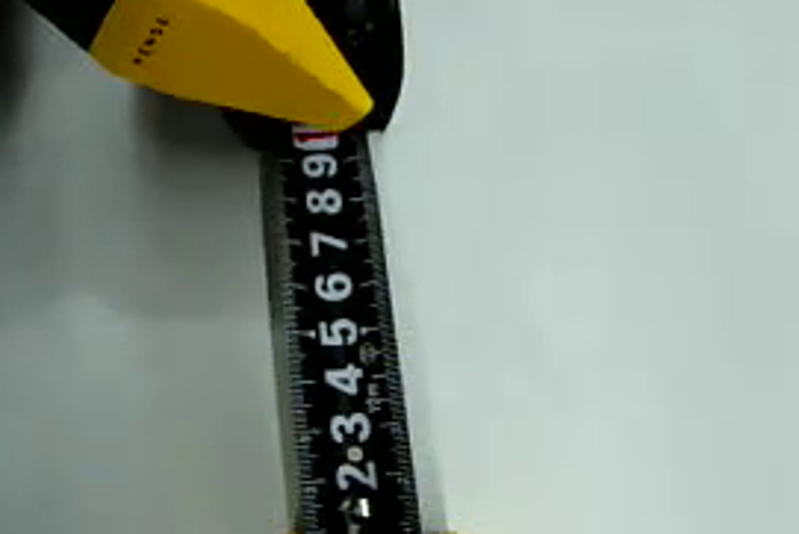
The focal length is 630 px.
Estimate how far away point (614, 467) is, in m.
0.13
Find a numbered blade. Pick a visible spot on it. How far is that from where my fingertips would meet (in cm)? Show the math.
Where the fingertips would meet: pixel (387, 513), depth ~ 12.5 cm
Numbered blade: pixel (340, 367), depth ~ 11.7 cm
Ahead = object depth - fingertip depth = 11.7 - 12.5 = -0.8 cm
Right of the fingertips ~ -0.9 cm
Down from the fingertips ~ -3.5 cm
Straight-line distance = sqrt(ahead**2 + right**2 + down**2) = sqrt((-0.8)**2 + (-0.9)**2 + (-3.5)**2) = 3.7 cm
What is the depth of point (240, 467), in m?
0.13
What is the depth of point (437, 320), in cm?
14.3
